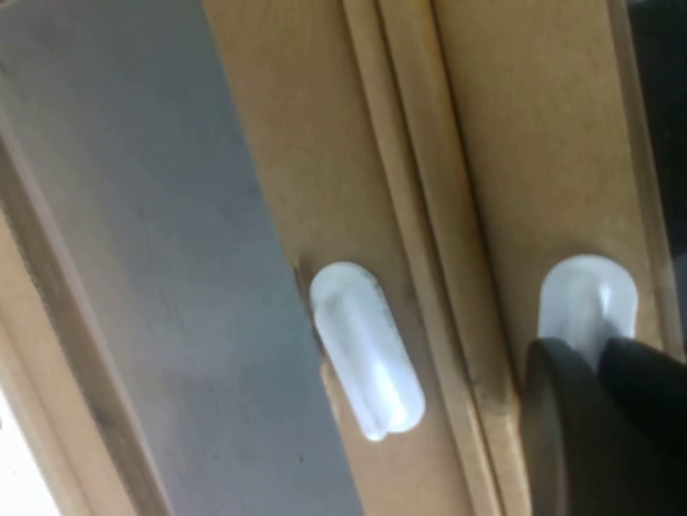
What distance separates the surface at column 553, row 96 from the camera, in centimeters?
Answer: 10.4 centimeters
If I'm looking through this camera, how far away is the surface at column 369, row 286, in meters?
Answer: 0.124 meters
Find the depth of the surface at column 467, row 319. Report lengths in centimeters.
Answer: 11.8 centimeters
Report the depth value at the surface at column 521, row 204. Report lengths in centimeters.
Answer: 11.1 centimeters
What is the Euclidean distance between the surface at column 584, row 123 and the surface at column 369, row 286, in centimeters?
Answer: 4.7 centimeters
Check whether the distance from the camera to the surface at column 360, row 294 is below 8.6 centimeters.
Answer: nope
